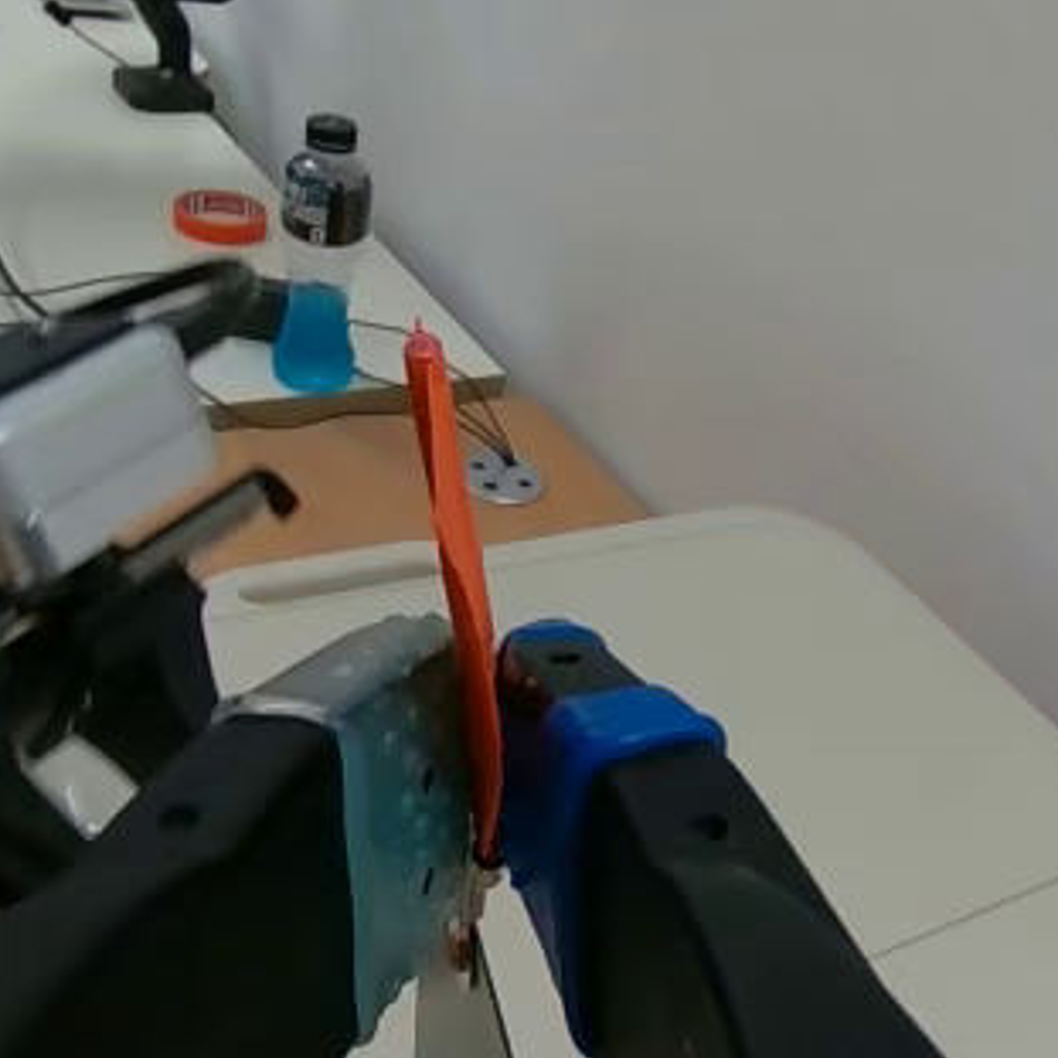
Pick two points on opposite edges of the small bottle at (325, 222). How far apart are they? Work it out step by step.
Actual size ~ 22.6 cm
Edge pixels: (314, 393), (332, 118)
Size in pixels = sqrt((332 - 314)**2 + (393 - 118)**2) = 276 px
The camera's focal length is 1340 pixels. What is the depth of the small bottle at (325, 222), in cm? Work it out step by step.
Depth = focal length * actual size / size in pixels = 1340 * 22.6 / 276 = 109.7 cm
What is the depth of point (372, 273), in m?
1.303
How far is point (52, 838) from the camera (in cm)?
26.4
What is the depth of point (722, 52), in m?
0.901
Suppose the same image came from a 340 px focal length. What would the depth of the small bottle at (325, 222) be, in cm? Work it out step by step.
Depth = focal length * actual size / size in pixels = 340 * 22.6 / 276 = 27.8 cm
